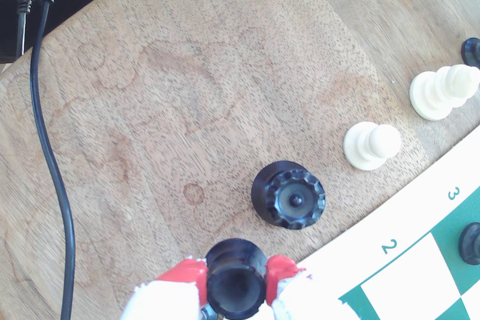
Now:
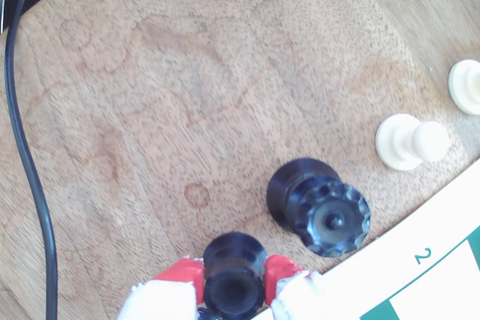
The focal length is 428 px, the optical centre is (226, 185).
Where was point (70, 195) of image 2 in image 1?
[87, 194]
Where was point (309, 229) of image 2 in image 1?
[275, 205]
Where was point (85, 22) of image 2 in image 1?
[100, 45]
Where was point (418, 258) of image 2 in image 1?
[385, 248]
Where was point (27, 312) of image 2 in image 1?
[45, 299]
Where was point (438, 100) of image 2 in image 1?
[400, 109]
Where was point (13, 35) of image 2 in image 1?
[37, 55]
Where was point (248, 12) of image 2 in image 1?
[236, 38]
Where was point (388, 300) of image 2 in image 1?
[359, 286]
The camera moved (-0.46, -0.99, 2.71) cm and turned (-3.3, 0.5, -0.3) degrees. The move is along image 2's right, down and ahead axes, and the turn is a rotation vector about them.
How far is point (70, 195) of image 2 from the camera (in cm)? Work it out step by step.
Same point in image 1: (87, 194)
Lens distortion: too large to triangulate
Depth ≈ 13.9 cm
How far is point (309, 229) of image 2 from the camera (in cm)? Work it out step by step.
Same point in image 1: (275, 205)
Lens distortion: small
Corrected for the turn = (275, 205) rotated by (3.3, -0.5, 0.3) degrees = (271, 181)
Shift in y = 181 - 229 = -48 px
Pixels from centre = 181 - 185 = -4 px
Depth = (focal length × move down - pixels from centre × move ahead) / shift = (428 × (-0.99) - (-4) × 2.71) / (-48) = (-423.72 - (-10.84)) / (-48) = -412.88 / (-48) = 8.6 cm
